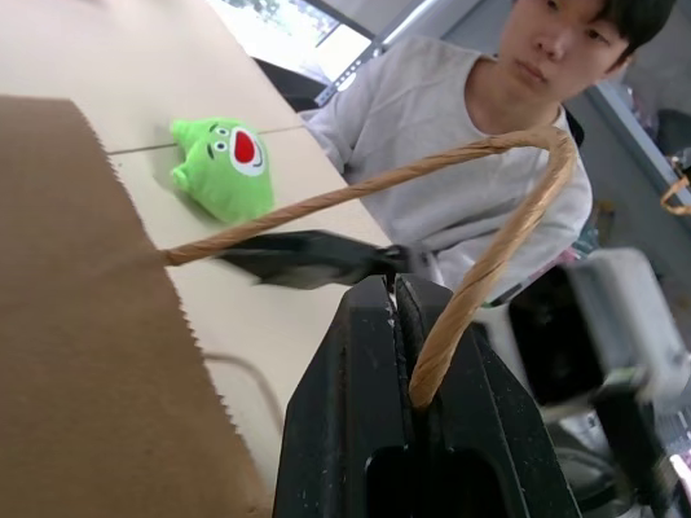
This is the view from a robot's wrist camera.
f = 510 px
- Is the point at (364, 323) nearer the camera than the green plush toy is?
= yes
